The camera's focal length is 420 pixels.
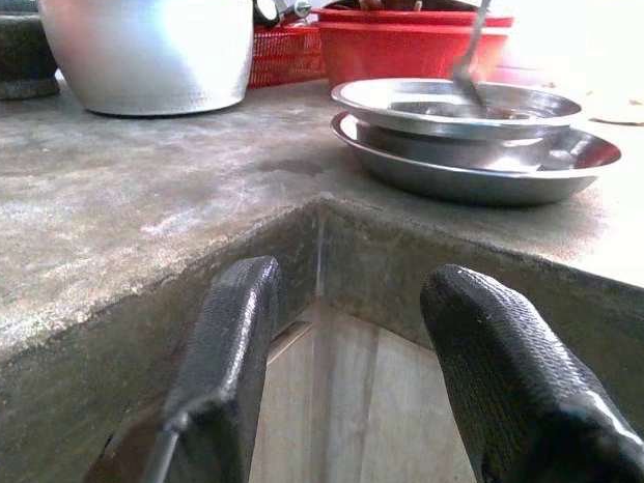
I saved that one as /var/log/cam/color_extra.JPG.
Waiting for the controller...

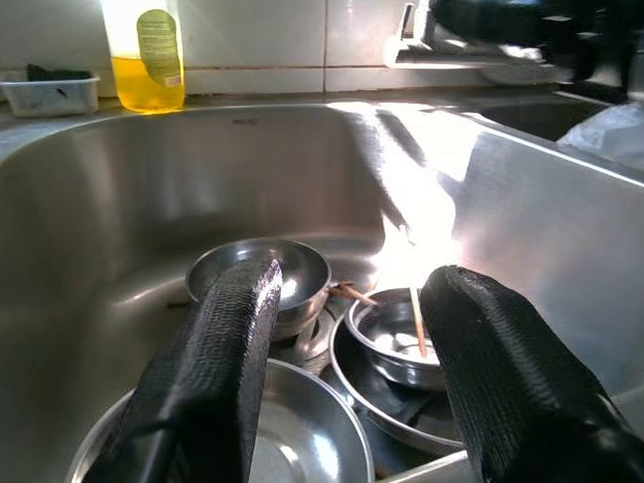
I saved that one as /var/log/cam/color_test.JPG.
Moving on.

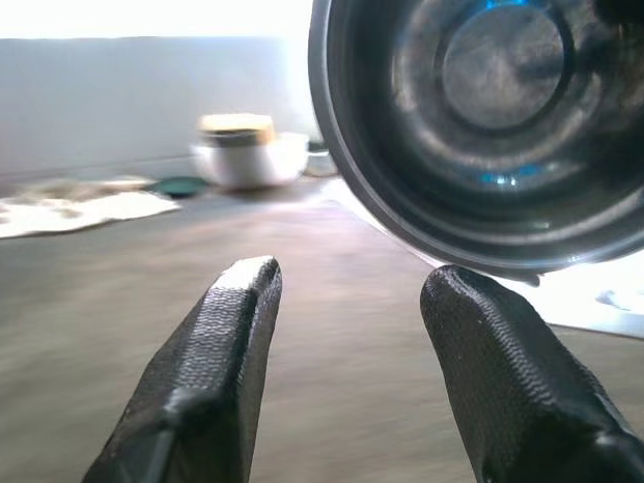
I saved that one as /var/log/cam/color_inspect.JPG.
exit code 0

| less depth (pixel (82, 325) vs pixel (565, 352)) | pixel (565, 352) |
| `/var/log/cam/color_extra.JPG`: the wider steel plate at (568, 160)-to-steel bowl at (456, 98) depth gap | 4.2 centimetres |
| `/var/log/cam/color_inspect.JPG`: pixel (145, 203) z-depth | 44.7 centimetres |
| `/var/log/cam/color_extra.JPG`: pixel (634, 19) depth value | 56.1 centimetres |
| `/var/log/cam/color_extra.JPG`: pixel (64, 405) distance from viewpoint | 14.3 centimetres |
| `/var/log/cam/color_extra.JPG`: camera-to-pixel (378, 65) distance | 48.8 centimetres |
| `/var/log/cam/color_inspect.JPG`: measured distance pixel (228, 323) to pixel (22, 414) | 16.5 centimetres |
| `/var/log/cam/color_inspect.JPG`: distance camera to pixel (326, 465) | 14.5 centimetres |
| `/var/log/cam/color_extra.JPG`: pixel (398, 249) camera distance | 22.7 centimetres |
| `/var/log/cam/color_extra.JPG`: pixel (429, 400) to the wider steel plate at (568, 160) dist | 18.8 centimetres |
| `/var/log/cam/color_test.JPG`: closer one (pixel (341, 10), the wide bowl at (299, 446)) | the wide bowl at (299, 446) |
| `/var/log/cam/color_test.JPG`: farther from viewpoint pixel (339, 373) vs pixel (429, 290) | pixel (339, 373) |
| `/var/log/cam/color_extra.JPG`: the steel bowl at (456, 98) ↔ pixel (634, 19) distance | 44.1 centimetres |
